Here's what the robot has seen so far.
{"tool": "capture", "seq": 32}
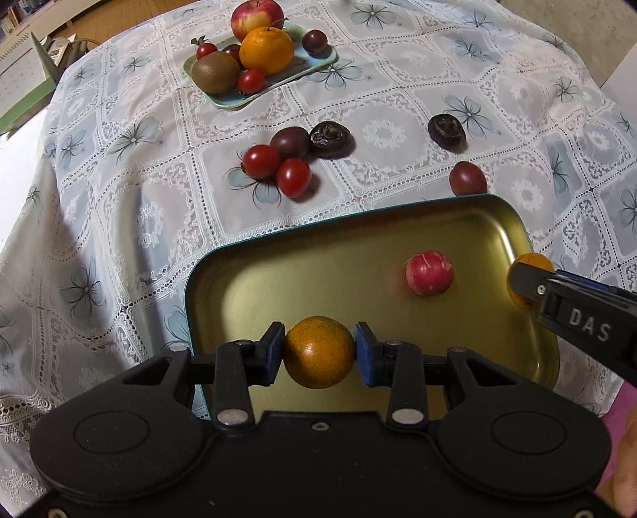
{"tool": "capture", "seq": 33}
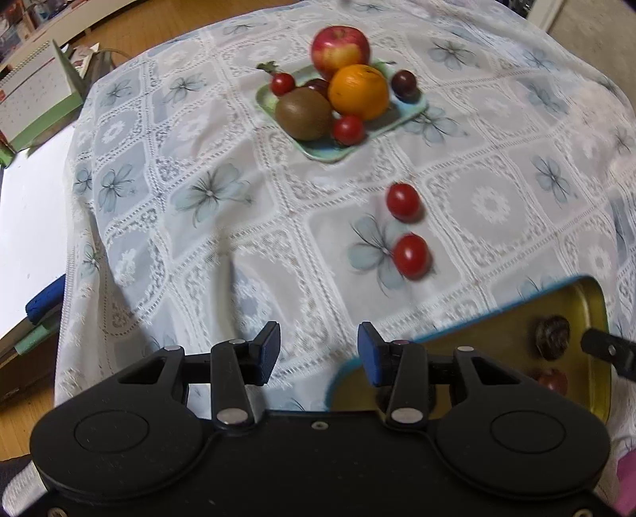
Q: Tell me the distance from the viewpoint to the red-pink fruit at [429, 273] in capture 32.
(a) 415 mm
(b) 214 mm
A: (b)
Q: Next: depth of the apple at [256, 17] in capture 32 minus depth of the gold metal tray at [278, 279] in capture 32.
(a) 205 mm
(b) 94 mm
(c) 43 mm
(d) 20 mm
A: (c)
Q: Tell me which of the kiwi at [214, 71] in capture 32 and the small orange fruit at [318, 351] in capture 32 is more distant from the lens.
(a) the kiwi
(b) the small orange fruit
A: (a)
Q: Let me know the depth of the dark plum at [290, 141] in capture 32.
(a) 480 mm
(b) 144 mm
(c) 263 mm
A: (c)
